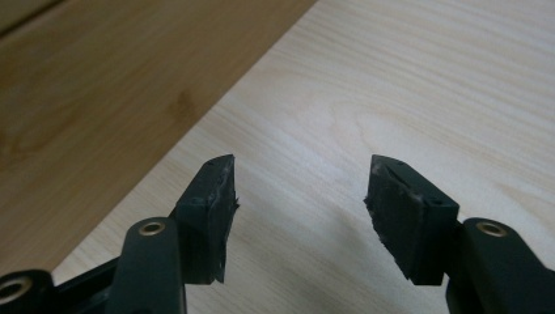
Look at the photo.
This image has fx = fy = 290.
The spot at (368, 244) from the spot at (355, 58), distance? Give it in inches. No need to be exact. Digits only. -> 4
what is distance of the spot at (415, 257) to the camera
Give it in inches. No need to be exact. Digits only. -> 3
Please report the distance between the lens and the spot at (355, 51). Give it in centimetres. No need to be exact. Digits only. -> 16
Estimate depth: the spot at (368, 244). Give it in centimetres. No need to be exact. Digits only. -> 11
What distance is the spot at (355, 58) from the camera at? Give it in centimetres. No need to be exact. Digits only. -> 16
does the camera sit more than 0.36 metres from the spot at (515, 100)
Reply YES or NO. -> NO
